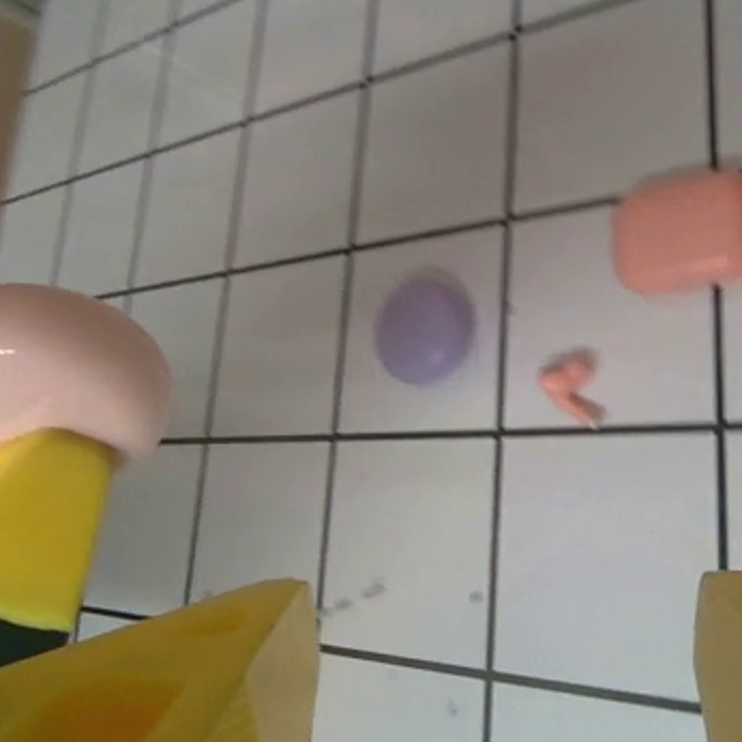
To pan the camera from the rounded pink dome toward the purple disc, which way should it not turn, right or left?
left
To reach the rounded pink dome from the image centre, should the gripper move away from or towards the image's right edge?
away from
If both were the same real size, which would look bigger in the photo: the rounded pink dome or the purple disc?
the rounded pink dome
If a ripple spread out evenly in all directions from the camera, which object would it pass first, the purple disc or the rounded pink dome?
the rounded pink dome
